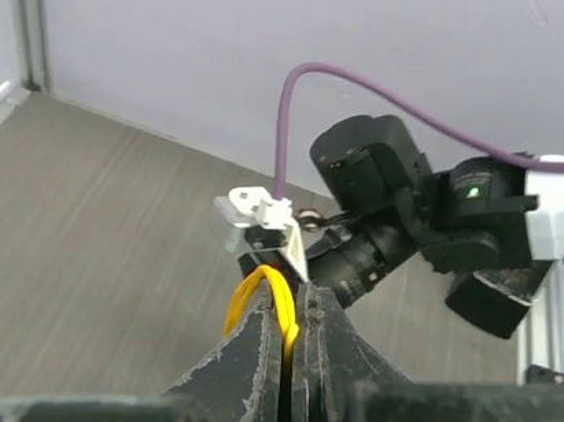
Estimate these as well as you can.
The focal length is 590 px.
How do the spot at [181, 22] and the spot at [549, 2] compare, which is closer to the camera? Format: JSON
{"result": "spot at [549, 2]"}
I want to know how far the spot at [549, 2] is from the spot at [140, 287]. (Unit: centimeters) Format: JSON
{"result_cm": 53.8}
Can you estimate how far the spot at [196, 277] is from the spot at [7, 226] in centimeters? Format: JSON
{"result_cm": 21.9}
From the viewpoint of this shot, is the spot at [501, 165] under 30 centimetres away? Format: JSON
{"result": false}
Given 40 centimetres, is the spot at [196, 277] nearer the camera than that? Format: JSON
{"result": false}
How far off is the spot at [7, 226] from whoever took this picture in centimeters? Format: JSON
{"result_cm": 67.8}
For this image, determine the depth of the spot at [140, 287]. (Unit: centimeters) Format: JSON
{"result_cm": 66.4}
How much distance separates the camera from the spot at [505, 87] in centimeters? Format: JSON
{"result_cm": 69.2}
